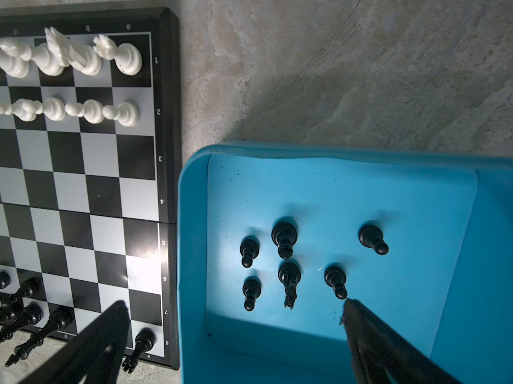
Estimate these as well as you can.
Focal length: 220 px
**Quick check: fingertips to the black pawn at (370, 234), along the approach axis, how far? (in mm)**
61mm

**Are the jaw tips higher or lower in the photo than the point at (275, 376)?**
higher

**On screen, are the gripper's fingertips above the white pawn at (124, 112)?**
no

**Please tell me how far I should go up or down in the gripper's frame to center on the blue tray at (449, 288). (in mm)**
down by 44mm

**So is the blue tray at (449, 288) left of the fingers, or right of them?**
right

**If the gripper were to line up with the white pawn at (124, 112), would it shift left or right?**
left

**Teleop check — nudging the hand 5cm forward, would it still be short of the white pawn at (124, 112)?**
yes

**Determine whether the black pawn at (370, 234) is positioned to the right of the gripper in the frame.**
yes

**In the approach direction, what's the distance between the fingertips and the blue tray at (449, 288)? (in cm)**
4.6cm

